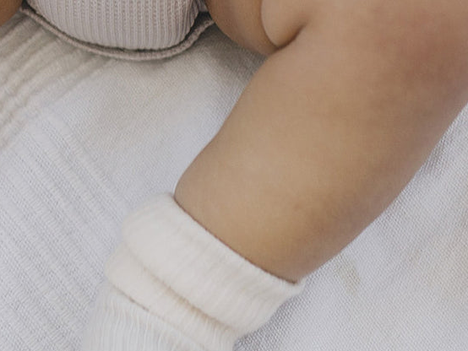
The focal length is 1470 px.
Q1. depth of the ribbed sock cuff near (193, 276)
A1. I'd say 45.3 cm.

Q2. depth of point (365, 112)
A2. I'd say 44.4 cm.

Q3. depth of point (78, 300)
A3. I'd say 52.1 cm.

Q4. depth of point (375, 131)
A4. I'd say 44.6 cm.

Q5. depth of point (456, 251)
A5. I'd say 51.3 cm.

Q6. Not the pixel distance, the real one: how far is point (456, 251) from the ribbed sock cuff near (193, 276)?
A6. 11.5 cm

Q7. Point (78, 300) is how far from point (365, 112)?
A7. The distance is about 12.9 cm.

